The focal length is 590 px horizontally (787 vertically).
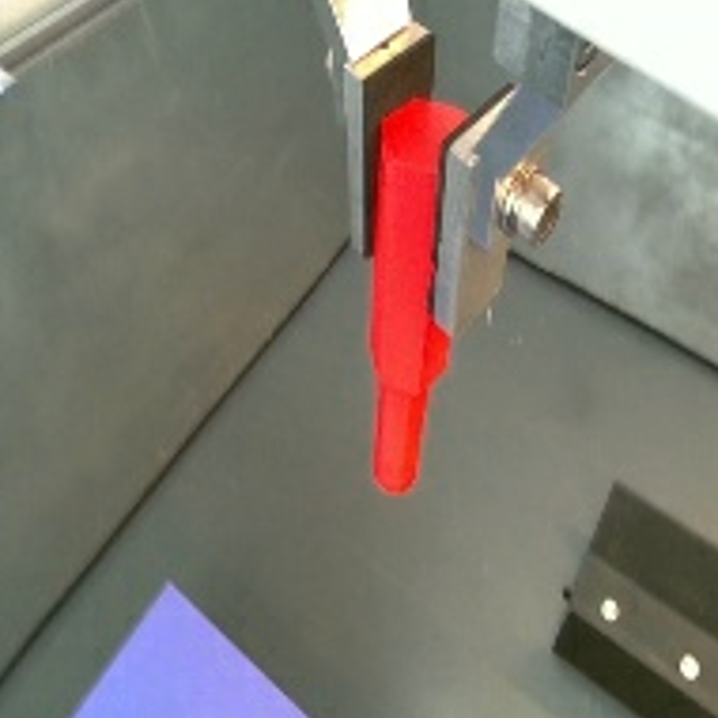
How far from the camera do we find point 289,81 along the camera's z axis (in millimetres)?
509

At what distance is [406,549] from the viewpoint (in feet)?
1.298

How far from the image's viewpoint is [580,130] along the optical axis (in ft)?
1.598

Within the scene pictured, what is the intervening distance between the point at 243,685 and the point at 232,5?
385 millimetres

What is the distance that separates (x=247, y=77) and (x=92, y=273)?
0.578 feet

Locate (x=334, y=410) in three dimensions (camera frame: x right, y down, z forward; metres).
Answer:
(-0.018, 0.029, 0.455)

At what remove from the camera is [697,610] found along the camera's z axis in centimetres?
35.6

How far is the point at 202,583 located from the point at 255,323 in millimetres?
160

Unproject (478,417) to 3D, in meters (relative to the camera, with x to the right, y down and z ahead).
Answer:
(0.091, 0.034, 0.448)

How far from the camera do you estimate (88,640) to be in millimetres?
371

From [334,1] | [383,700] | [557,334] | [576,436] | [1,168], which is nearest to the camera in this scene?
[334,1]

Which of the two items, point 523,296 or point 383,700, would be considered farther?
point 523,296

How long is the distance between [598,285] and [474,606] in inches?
9.67

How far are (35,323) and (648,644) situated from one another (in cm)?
41.2

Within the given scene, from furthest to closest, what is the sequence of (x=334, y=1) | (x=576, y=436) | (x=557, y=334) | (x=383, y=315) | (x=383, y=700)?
1. (x=557, y=334)
2. (x=576, y=436)
3. (x=383, y=700)
4. (x=383, y=315)
5. (x=334, y=1)

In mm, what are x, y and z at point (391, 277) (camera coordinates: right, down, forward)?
(8, -15, 147)

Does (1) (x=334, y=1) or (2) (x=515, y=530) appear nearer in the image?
(1) (x=334, y=1)

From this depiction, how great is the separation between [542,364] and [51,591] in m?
0.370

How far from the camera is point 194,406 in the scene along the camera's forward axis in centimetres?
44.1

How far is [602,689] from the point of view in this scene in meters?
0.346

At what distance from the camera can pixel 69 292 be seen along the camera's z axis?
395 mm

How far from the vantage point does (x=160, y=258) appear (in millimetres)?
433

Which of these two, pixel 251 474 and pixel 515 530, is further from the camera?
pixel 251 474
